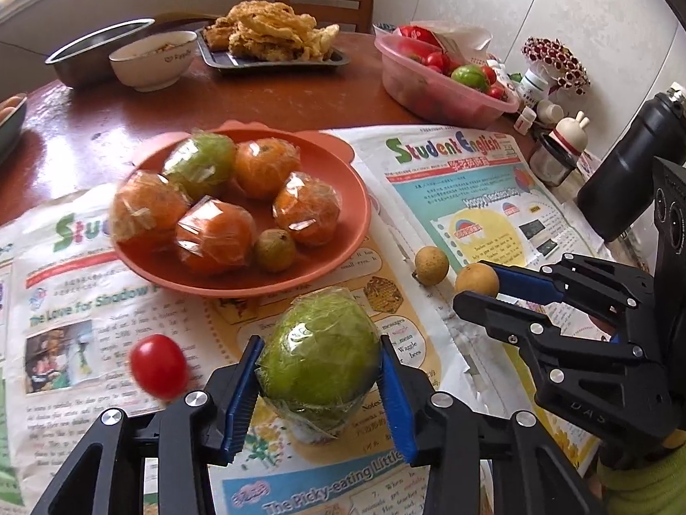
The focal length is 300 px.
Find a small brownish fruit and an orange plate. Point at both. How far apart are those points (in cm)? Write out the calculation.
Small brownish fruit: pixel (275, 250), depth: about 14.9 cm
Orange plate: pixel (345, 242), depth: about 16.3 cm
Difference in the image plane: about 3.8 cm
Depth difference = 16.3 - 14.9 = 1.4 cm
Distance = sqrt(difference in the image plane^2 + depth difference^2) = sqrt(3.8^2 + 1.4^2) = 4.0 cm
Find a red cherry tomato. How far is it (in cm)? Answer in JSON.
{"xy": [159, 366], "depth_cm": 10.9}
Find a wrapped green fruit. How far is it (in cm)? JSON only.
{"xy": [200, 156], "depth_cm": 15.2}
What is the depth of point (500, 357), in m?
0.16
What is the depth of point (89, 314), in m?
0.13
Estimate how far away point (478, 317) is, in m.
0.14
